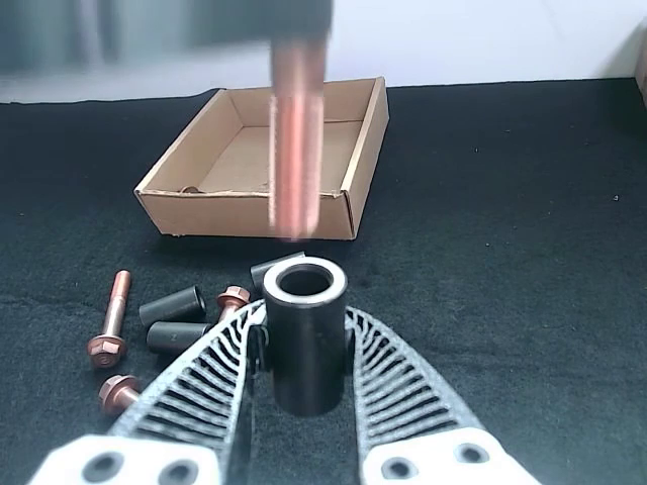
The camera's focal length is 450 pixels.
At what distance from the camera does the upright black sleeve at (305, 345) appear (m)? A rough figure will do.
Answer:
0.11 m.
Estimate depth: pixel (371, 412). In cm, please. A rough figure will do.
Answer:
9 cm.
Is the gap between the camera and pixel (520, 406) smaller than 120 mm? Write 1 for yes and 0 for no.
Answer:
0
